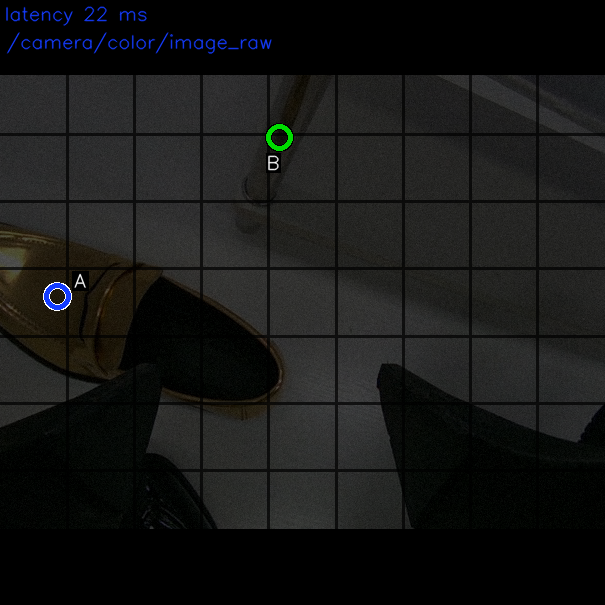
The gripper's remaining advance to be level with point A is 12 centimeters.
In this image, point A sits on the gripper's left.
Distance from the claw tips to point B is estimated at 16 centimeters.
